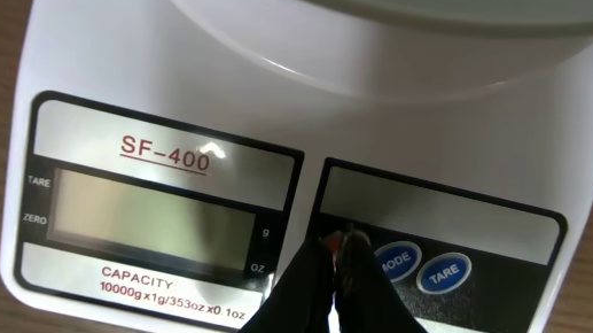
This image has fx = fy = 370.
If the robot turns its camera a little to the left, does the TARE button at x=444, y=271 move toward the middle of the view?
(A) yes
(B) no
B
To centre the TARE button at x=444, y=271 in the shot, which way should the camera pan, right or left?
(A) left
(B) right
B
